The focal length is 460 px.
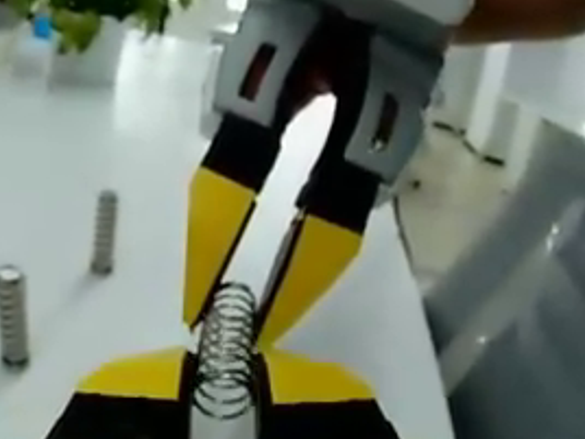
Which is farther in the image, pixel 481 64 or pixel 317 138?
pixel 481 64

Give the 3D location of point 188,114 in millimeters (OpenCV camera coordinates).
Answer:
(-163, -164, 701)

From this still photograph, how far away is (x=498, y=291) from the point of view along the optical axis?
12.59 inches

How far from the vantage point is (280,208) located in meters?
0.456

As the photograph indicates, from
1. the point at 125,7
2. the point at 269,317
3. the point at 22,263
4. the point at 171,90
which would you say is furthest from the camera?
the point at 171,90

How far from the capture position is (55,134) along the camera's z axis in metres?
0.487

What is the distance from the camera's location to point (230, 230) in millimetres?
141

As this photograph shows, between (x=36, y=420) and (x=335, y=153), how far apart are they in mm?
173

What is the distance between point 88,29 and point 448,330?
68.3cm

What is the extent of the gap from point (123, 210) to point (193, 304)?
262mm

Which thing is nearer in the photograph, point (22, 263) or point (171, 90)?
point (22, 263)

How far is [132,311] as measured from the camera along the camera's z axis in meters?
0.264

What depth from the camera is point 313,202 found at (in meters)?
0.150

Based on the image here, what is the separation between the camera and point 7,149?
0.414 metres

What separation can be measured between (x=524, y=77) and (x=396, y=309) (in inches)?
188.89

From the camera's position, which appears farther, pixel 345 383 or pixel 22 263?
pixel 22 263

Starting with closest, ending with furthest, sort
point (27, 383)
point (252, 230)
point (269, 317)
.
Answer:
point (269, 317) → point (27, 383) → point (252, 230)

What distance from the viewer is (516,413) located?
0.866ft

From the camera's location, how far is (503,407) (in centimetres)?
27.7

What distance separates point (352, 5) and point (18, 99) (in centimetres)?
59.6

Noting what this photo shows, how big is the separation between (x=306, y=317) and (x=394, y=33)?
0.194 metres

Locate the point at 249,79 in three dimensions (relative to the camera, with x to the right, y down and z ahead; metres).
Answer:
(-0.015, -0.049, 0.155)

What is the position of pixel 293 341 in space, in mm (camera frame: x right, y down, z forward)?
(2, 76, 279)
